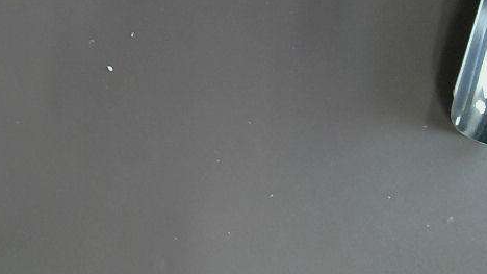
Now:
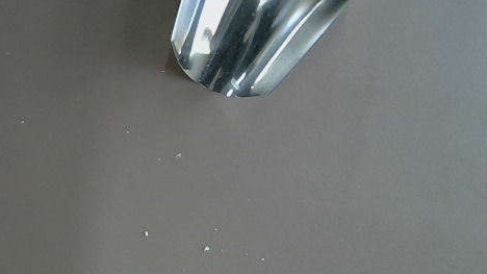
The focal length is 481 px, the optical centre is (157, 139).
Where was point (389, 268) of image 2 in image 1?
out of view
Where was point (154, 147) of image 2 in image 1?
[421, 211]
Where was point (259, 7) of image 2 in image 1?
out of view
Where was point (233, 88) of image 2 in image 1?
out of view
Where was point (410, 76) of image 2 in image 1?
out of view
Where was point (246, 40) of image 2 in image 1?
out of view
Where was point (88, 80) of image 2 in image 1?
[341, 143]
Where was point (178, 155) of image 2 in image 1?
[449, 218]
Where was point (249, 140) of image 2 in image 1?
out of view
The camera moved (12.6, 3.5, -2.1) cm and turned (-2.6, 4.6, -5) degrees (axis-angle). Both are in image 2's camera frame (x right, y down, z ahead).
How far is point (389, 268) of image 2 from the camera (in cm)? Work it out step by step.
Match in image 1: out of view, so can't triangulate
Depth by eye ≈ 31.4 cm
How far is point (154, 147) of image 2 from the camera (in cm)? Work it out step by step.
Match in image 1: (421, 211)
Lens distortion: small
Without the rotation = (421, 211) rotated by (2.6, -4.6, 5) degrees = (365, 207)
Disparity in x = 365 - 154 = 211 px
Pixels from centre = 365 - 157 = 208 px
Depth = (focal length * move right - pixels from centre * move ahead) / disparity = (481 * 12.6 - 208 * (-2.1)) / 211 = (6060.6 - (-436.8)) / 211 = 6497.4 / 211 = 30.8 cm
